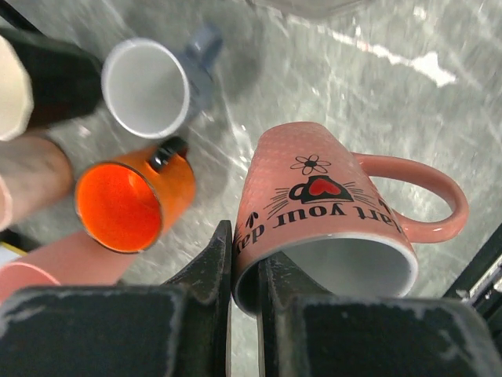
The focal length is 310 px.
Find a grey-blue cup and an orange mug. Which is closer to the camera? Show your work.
Grey-blue cup: pixel (158, 88), depth ≈ 28.7 cm
Orange mug: pixel (131, 196), depth ≈ 34.0 cm
Comparison: 28.7 < 34.0
Closer to the camera: grey-blue cup
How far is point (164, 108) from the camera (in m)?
0.27
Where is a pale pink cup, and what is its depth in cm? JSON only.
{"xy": [74, 261], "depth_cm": 28.1}
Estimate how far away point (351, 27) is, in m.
0.26
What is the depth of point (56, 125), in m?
0.27
